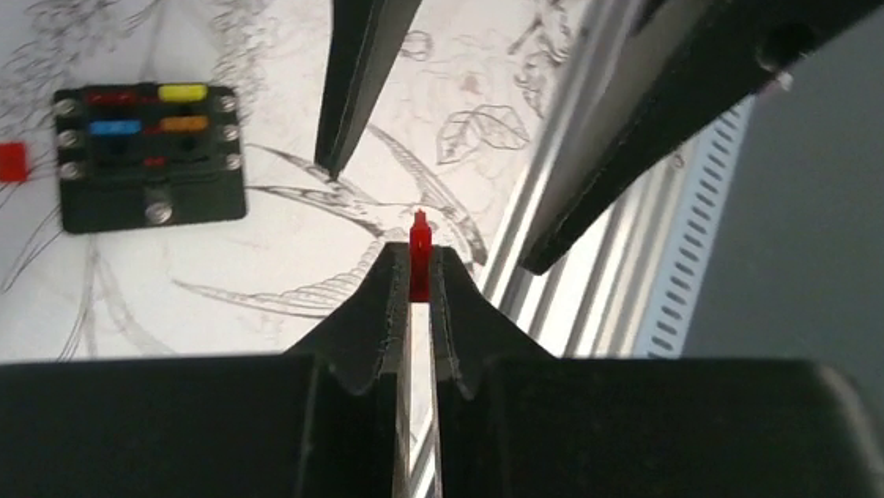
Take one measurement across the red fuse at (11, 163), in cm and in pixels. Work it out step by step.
True span ≈ 1.8 cm
Opposite edges: (11, 142), (11, 182)
Apparent span = 182 - 142 = 40 px
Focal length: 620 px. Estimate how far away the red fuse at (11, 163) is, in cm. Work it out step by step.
Depth = focal length · true span / apparent span = 620 · 1.8 / 40 = 27.9 cm
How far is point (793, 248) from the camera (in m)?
0.477
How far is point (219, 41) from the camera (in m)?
0.330
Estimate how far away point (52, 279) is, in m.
0.287
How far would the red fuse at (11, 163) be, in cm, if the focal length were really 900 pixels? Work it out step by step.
Depth = focal length · true span / apparent span = 900 · 1.8 / 40 = 40.5 cm
